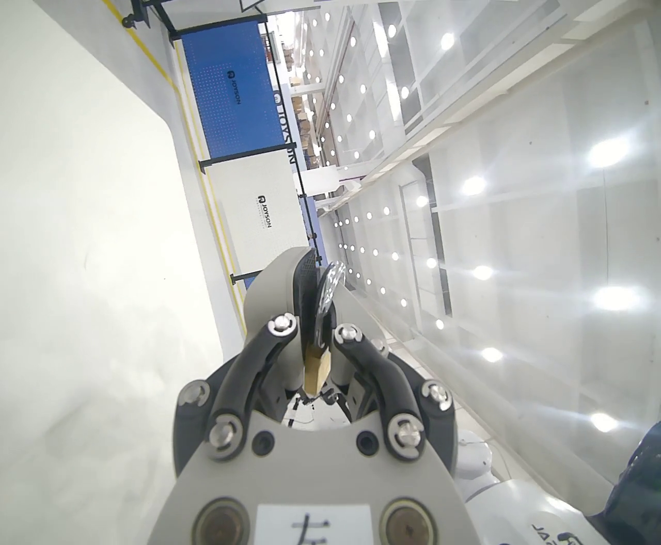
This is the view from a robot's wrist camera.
Seen from the camera, the white panel @ 257,205 lies at a depth of 292 centimetres.
Of the spot at 116,111 and the blue panel @ 227,102, the one sitting further away is the blue panel @ 227,102.
The spot at 401,65 sits 646 centimetres from the camera.
The distance between the camera and the spot at 545,136 comes out to 431 centimetres.
Between the spot at 378,42 and the spot at 538,461, the nearer to the camera turns out to be the spot at 538,461.
